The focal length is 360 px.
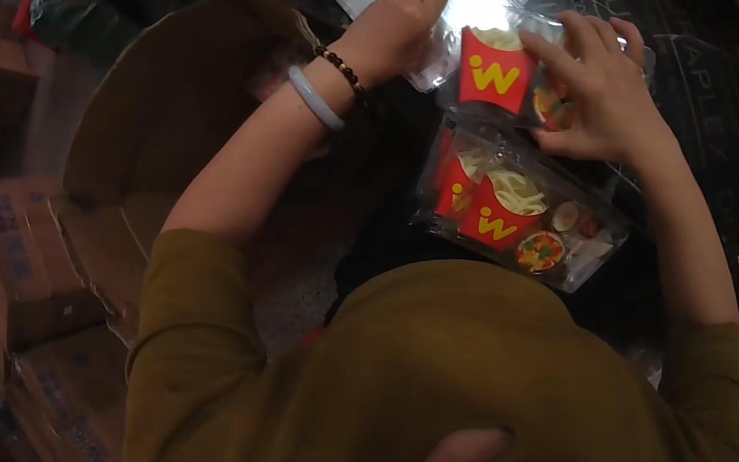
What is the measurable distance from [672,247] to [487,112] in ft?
0.772

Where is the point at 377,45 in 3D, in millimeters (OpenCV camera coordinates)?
(3, -153, 271)

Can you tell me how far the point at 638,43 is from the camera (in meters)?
0.210

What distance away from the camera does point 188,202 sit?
281 mm

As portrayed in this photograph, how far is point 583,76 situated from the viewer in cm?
23.1

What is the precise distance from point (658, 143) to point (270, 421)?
33.3cm

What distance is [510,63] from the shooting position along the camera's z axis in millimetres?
278

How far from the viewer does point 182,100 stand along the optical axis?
2.269 feet

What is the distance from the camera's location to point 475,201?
369 millimetres

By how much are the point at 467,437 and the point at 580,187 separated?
0.288m

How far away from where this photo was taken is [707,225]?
210mm

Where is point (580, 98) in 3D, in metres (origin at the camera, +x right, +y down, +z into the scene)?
(0.169, -0.105, 0.242)

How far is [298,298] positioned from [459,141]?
2.805 ft

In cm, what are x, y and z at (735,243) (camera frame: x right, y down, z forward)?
(45.6, 3.7, 28.1)

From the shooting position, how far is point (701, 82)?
27.2 centimetres

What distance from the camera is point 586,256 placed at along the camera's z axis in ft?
1.223
